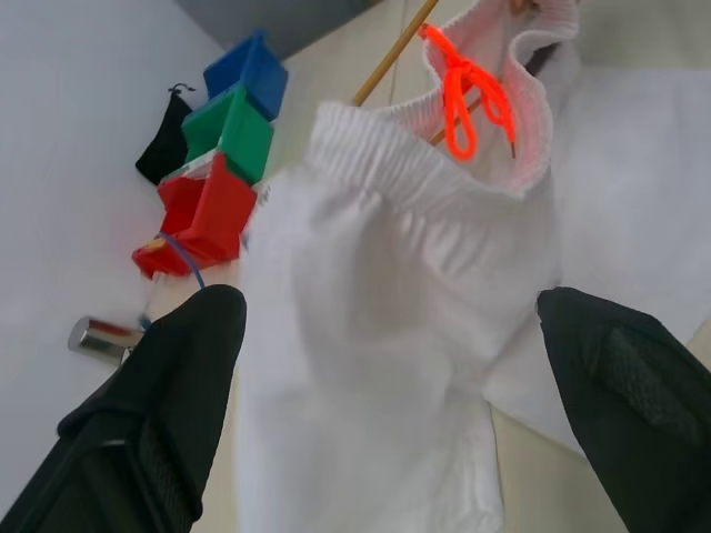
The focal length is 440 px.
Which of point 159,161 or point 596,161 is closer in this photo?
point 596,161

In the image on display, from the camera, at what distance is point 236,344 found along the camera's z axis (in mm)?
96

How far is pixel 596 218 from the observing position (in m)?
0.276

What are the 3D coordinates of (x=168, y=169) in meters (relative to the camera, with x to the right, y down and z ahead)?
(-0.302, -0.162, 0.701)

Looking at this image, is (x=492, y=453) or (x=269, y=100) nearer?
(x=492, y=453)

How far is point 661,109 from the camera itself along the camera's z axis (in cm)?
28.8

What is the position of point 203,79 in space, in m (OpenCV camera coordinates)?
(-0.282, -0.354, 0.806)

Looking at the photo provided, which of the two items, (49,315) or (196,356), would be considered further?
(49,315)

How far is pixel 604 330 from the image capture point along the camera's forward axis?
7.3 cm

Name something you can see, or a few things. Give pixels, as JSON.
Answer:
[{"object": "shorts", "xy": [378, 289]}]

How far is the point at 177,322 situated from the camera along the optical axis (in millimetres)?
77

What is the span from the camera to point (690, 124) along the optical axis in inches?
10.59

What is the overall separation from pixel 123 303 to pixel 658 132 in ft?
2.136

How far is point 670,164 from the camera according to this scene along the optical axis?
0.858 feet

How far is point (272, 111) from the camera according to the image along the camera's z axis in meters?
0.675

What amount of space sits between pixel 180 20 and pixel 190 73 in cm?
10.3

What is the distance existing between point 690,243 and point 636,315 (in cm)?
21.7

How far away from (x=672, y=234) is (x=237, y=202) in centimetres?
47.1
